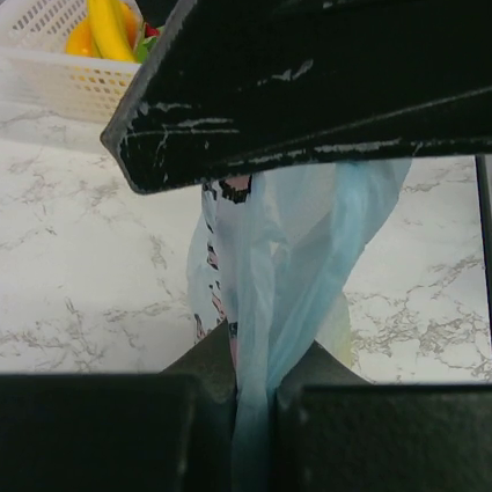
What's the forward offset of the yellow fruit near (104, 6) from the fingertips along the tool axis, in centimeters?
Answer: 39.5 centimeters
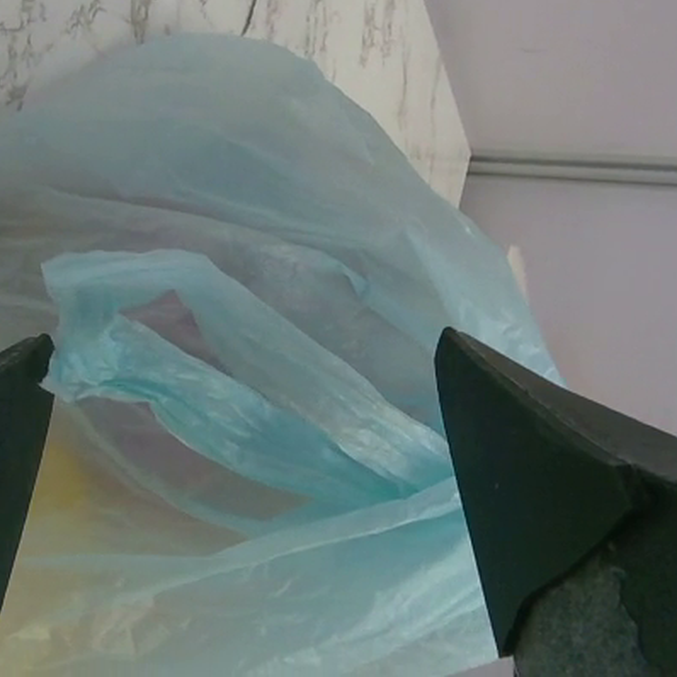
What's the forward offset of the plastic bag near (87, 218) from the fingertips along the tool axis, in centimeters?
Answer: 7.4 centimeters
